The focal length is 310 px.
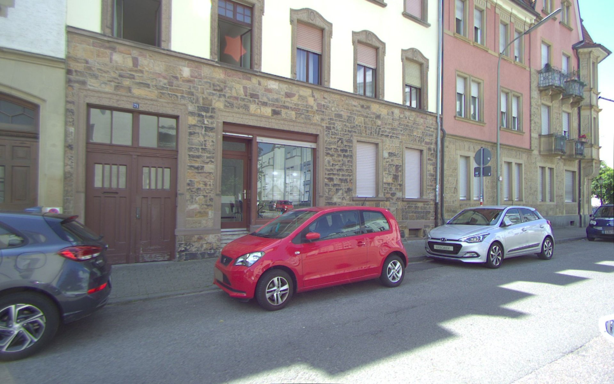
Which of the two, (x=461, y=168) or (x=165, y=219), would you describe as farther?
(x=461, y=168)

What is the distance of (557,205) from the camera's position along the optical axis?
60.1 ft

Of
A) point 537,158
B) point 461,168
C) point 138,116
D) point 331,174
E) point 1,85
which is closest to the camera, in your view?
point 1,85

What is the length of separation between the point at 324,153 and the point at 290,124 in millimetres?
1381

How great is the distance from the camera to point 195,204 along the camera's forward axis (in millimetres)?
7772

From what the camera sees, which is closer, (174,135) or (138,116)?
(174,135)

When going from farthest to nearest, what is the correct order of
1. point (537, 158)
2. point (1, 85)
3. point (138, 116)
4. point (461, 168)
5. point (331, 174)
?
1. point (537, 158)
2. point (461, 168)
3. point (331, 174)
4. point (138, 116)
5. point (1, 85)

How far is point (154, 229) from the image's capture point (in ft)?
24.7

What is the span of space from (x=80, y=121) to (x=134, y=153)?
1153mm

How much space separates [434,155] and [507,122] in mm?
6252

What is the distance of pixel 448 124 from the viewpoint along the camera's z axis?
43.4 feet

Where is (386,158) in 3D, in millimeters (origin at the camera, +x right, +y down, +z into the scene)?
(2742, -1205, 11167)

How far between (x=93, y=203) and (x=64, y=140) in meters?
1.35

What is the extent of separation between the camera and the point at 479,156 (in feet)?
35.1

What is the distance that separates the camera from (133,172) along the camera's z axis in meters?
7.26

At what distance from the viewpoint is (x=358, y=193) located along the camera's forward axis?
10.7m

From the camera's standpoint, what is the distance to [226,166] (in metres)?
13.5

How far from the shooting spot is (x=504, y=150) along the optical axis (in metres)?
15.4

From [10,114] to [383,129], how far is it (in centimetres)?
985

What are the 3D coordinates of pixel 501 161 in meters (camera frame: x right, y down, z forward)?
(9.50, -1.58, 15.55)

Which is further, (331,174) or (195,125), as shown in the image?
(331,174)

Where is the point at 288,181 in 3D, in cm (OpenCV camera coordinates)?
(-61, -37, 947)

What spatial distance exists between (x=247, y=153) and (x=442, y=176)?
8.15 metres
